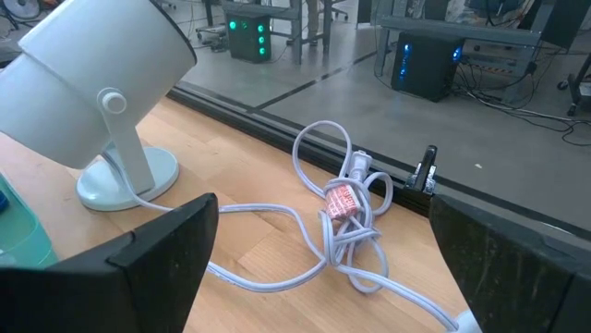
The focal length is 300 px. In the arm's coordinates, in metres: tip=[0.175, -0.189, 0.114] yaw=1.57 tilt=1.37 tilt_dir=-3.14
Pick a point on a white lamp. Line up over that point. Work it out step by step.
White lamp: pixel (105, 58)
Where the gripper would land: below the picture
Offset right in the picture ≈ -0.163 m
Offset up in the picture ≈ 0.166 m
Picture right, in the arm's axes = (cos(yaw), sin(yaw)) = (cos(1.57), sin(1.57)) = (0.001, 1.000)
Picture up, in the arm's axes = (-sin(yaw), cos(yaw)) = (-1.000, 0.001)
Move = offset right × picture right + offset up × picture up = -0.163 × (0.001, 1.000) + 0.166 × (-1.000, 0.001) = (-0.166, -0.163) m
Goal = tip + move = (0.175, -0.189) + (-0.166, -0.163) = (0.009, -0.352) m
Distance to move = √((-0.166)² + (-0.163)²) = 0.233 m
Lined up before moving (within 0.02 m)? 0.233 ≥ 0.02, so no
